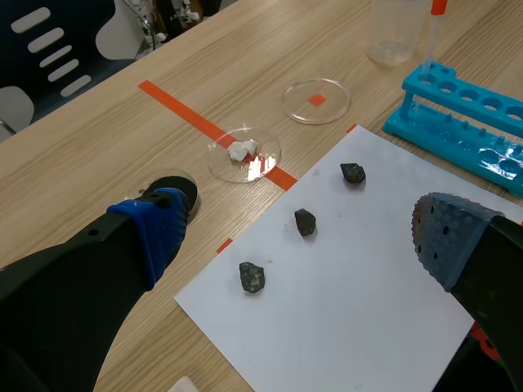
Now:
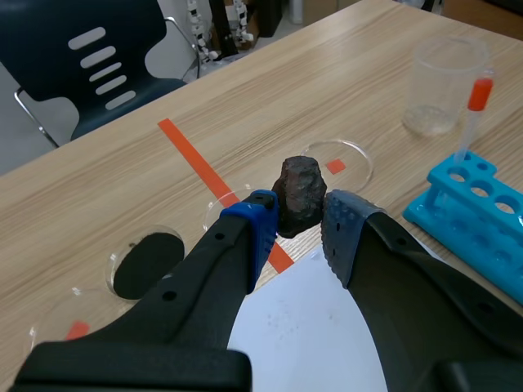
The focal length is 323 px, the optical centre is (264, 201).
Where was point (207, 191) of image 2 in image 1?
[203, 136]
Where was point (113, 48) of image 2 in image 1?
[61, 30]
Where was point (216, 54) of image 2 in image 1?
[163, 36]
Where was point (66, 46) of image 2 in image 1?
[10, 29]
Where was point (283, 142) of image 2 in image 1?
[264, 86]
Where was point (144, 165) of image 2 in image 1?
[134, 123]
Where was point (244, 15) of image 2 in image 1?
out of view
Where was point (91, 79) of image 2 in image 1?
[41, 65]
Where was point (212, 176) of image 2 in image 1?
[204, 123]
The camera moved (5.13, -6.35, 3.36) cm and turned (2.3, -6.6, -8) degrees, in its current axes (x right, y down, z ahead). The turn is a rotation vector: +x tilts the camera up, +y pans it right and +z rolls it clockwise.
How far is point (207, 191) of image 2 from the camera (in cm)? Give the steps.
In image 1: (203, 136)
Lens distortion: small
Corrected for the turn = (203, 136) rotated by (-2.3, 6.6, 8) degrees = (250, 145)
Shift in y = 145 − 191 = -46 px
Pixels from centre = 145 − 201 = -56 px
Depth = (focal length × move down − pixels from centre × move ahead) / shift = (323 × (-6.35) − (-56) × 3.36) / (-46) = (-2051.05 − (-188.16)) / (-46) = -1862.89 / (-46) = 40.5 cm
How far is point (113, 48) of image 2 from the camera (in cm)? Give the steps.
In image 1: (61, 30)
Lens distortion: small
Corrected for the turn = (61, 30) rotated by (-2.3, 6.6, 8) degrees = (135, 34)
Shift in x = 135 − 113 = 22 px
Pixels from centre = 135 − 264 = -129 px
Depth = (focal length × move right − pixels from centre × move ahead) / shift = (323 × 5.13 − (-129) × 3.36) / 22 = (1656.99 − (-433.44)) / 22 = 2090.43 / 22 = 95.0 cm
